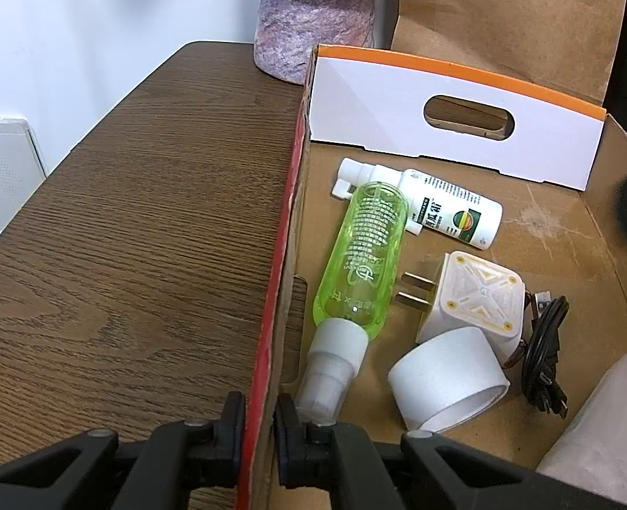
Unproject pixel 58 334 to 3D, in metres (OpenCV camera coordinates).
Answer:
(-0.130, 0.039, 0.196)

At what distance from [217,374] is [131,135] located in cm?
21.7

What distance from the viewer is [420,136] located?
0.988 ft

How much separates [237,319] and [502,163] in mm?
227

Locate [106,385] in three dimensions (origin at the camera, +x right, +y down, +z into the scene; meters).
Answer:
(-0.095, 0.060, 0.182)

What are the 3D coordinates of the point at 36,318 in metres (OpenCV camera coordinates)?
(-0.148, 0.032, 0.201)

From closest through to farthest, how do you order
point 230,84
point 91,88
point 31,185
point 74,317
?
point 74,317 < point 230,84 < point 91,88 < point 31,185

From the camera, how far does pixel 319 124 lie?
299mm

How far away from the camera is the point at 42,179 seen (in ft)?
2.31

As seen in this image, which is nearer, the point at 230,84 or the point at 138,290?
the point at 138,290

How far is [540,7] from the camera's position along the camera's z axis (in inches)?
11.83

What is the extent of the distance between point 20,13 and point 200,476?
2.219ft

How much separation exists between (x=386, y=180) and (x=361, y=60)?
8.7cm

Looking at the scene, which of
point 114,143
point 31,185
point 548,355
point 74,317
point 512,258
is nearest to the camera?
point 548,355

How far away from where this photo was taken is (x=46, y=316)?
203 mm

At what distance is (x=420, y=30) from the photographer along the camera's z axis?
1.200ft

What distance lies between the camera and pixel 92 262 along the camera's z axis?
0.752 ft

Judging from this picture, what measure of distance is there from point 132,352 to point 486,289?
0.556ft

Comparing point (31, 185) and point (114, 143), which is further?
point (31, 185)

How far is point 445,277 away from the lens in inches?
7.67

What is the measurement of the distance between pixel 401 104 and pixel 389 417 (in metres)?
0.20

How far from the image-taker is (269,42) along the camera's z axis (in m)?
0.36

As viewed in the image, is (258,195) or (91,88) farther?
(91,88)
